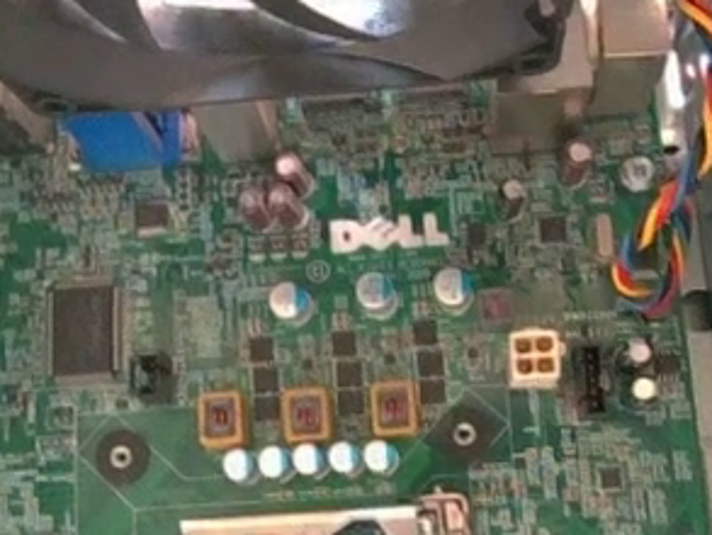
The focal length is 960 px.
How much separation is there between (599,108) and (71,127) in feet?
0.377

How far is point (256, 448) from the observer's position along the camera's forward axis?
0.206 metres

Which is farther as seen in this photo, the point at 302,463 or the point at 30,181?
the point at 30,181

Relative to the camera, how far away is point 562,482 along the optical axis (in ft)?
0.657

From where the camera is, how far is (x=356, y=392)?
20.9cm

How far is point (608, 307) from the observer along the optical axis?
210 mm

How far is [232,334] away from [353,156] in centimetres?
4.9

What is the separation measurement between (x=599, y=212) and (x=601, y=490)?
6.2 centimetres

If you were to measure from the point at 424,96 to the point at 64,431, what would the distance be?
0.111 metres

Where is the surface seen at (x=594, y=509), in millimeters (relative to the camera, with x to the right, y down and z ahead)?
(50, 51, 198)

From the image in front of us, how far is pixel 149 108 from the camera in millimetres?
175

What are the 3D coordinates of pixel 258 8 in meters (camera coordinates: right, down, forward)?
(-0.017, -0.045, 0.173)

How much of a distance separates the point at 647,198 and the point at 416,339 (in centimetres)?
6.1

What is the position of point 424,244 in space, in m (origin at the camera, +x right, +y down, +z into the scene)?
(0.015, -0.005, 0.217)

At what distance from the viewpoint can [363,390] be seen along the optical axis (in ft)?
0.684

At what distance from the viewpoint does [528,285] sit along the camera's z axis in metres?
0.213

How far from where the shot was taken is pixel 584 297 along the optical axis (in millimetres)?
211

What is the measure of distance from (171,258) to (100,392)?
34mm

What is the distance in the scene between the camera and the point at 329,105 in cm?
22.8

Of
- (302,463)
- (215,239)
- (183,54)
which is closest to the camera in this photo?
(183,54)

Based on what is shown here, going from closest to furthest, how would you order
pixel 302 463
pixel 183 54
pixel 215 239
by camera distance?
pixel 183 54, pixel 302 463, pixel 215 239

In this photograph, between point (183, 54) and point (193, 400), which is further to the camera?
point (193, 400)
